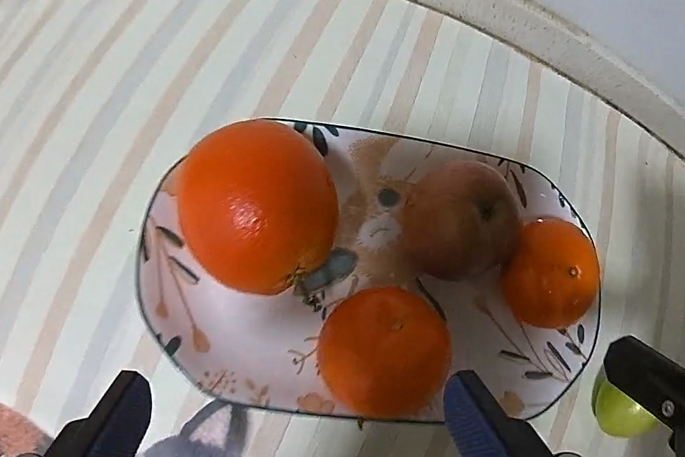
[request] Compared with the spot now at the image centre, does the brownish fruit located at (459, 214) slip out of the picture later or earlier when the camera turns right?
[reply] later
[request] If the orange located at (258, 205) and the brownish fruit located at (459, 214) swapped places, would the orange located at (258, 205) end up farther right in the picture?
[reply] yes
